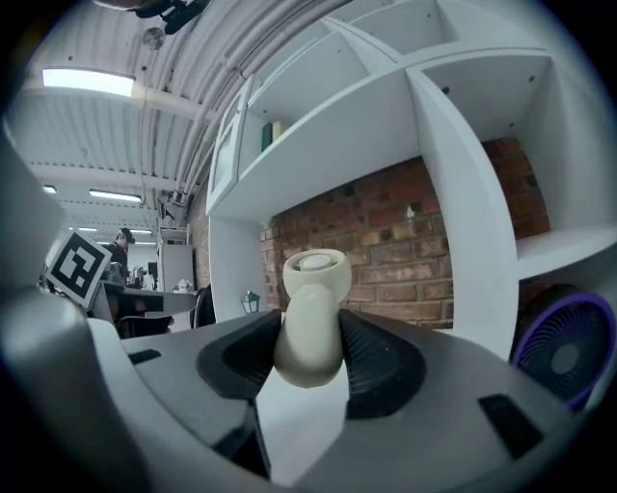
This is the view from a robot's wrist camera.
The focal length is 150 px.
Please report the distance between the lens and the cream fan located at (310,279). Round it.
Roughly 0.12 m from the viewpoint.

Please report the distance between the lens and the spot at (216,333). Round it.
Roughly 0.06 m from the viewpoint.

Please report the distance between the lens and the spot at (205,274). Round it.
Roughly 1.76 m from the viewpoint.

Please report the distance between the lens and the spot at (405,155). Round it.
Roughly 0.29 m from the viewpoint.

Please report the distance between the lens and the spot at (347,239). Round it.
Roughly 0.49 m from the viewpoint.

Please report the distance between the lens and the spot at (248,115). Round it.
Roughly 0.40 m from the viewpoint.

